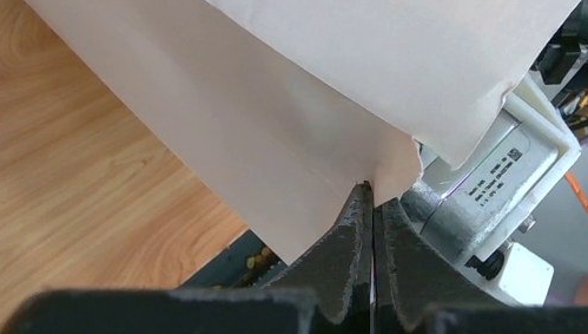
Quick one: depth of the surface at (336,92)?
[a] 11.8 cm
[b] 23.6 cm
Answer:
[a] 11.8 cm
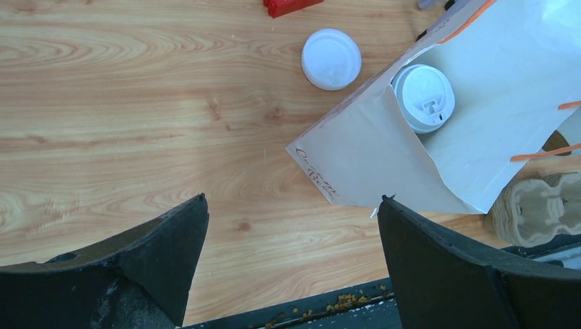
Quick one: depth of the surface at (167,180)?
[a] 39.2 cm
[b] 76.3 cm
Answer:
[a] 39.2 cm
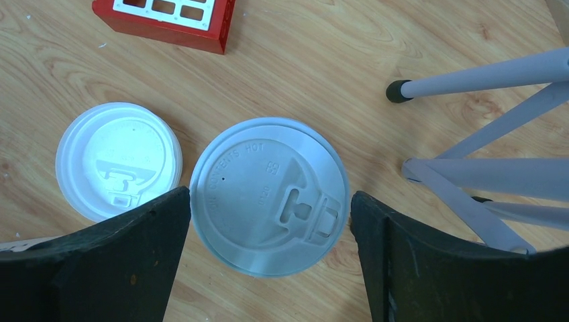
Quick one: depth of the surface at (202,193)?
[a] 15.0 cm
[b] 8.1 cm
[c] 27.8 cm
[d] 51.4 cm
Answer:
[a] 15.0 cm
